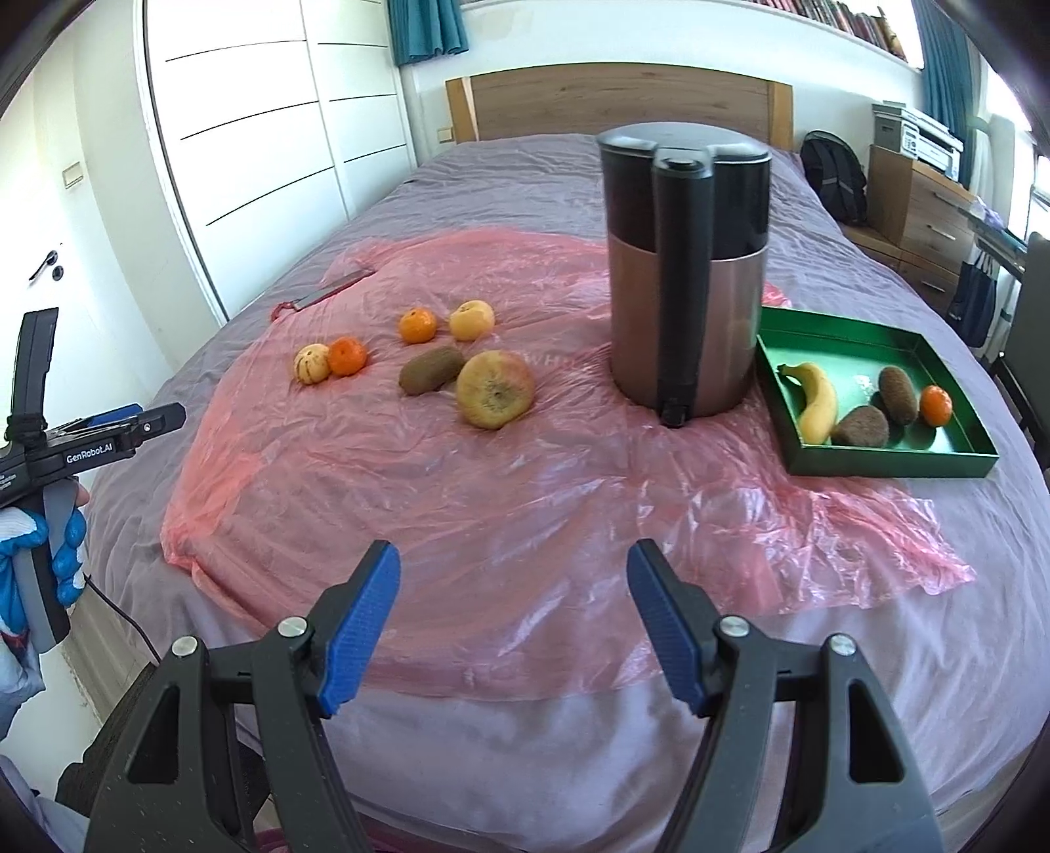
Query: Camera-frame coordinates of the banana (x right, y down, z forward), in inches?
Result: (10.0, -0.7, 10.5)
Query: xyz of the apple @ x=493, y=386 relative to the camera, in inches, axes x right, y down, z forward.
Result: (-0.6, -1.7, 13.3)
